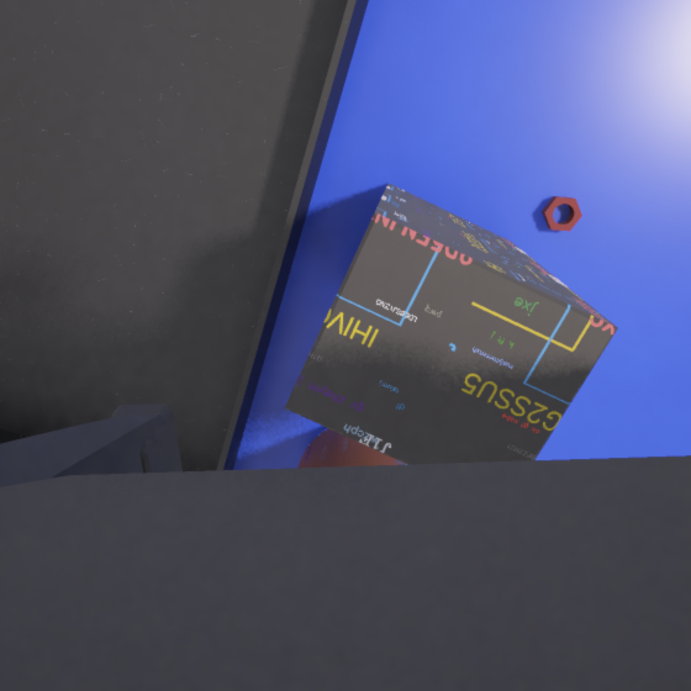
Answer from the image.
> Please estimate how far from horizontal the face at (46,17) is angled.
0 degrees
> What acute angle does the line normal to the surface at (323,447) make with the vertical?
90 degrees
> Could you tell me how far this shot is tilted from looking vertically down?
18 degrees
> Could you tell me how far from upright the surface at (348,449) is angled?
0 degrees
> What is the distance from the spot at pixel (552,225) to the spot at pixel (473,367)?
14 cm
